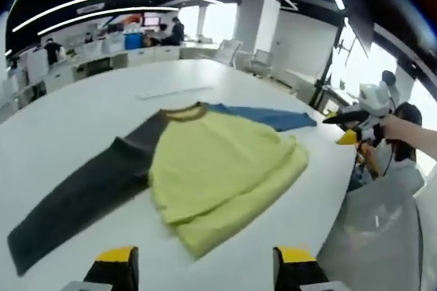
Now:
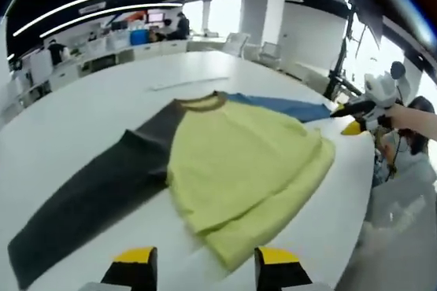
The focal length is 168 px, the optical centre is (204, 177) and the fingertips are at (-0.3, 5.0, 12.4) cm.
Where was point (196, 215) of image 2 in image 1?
[169, 210]
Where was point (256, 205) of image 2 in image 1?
[222, 204]
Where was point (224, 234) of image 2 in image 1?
[191, 227]
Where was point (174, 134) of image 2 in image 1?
[157, 142]
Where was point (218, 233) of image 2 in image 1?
[187, 225]
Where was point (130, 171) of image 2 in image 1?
[118, 173]
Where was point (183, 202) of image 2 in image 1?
[160, 200]
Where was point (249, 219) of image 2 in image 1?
[214, 215]
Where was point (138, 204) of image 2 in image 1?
[124, 200]
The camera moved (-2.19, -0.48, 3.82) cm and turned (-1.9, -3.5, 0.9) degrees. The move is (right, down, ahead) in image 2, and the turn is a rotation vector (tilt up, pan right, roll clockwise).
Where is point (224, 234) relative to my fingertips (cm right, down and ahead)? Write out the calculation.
Same point in image 1: (191, 227)
Lens distortion: small
With the camera's turn undone = (191, 227) rotated by (1.9, 3.5, -0.9) degrees = (202, 221)
Shift in x = 202 - 224 = -22 px
Pixels from centre = 202 - 204 = -2 px
Depth = (focal length × move right - pixels from centre × move ahead) / shift = (168 × (-2.19) - (-2) × 3.82) / (-22) = (-367.92 - (-7.64)) / (-22) = -360.28 / (-22) = 16.4 cm
Right of the camera ≈ 2.0 cm
Down from the camera ≈ 5.9 cm
From the fingertips = (right, down, depth) - fingertips = (2.0, 5.9, 16.4) - (-0.3, 5.0, 12.4) = (2.3, 0.9, 4.0) cm
Is that point where the fingertips would close? no
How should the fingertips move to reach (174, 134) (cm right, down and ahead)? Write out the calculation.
Same point in image 1: (157, 142)
Lens distortion: small
With the camera's turn undone = (157, 142) rotated by (1.9, 3.5, -0.9) degrees = (167, 137)
Shift in x = 167 - 174 = -7 px, too small to triangulate
Estimated depth ≈ 27.7 cm
Right of the camera ≈ -5.1 cm
Down from the camera ≈ -7.3 cm
From the fingertips = (right, down, depth) - fingertips = (-5.1, -7.3, 27.7) - (-0.3, 5.0, 12.4) = (-4.8, -12.3, 15.3) cm
Is that point where the fingertips would close? no
